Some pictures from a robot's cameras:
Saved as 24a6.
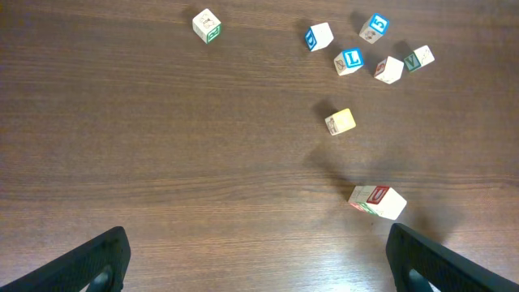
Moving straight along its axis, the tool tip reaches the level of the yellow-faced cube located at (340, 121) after 31.1 cm.
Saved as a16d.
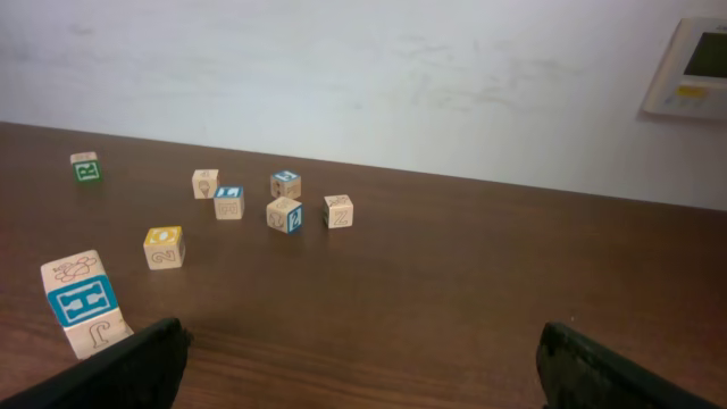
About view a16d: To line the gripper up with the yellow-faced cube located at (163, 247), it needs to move 19.3 cm to the left.
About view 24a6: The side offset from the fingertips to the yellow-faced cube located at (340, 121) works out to 12.4 cm to the right.
